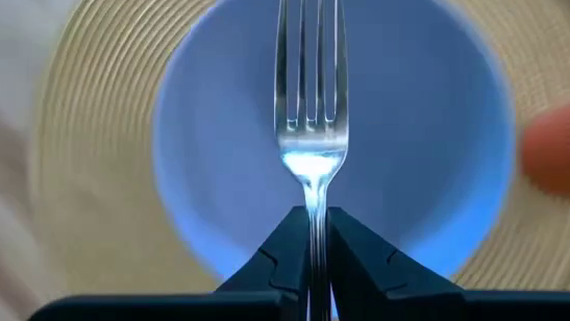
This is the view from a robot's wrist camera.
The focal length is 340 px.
Of the fork at column 312, row 141 and the bowl at column 419, row 182, the one sitting further away is the bowl.
Seen from the camera, the surface at column 96, row 225 lies at a depth of 21.8cm.
The surface at column 2, row 260 lies at roughly 22.3cm from the camera.
The segment joining the bowl at column 419, row 182 and the fork at column 312, row 141 has a length of 8.7cm.
Of the surface at column 517, row 180 and the surface at column 207, row 173, the lower depth value goes to the surface at column 207, row 173.
A string stretched from the surface at column 26, row 47 to the surface at column 2, row 260 would measure 14.2cm.
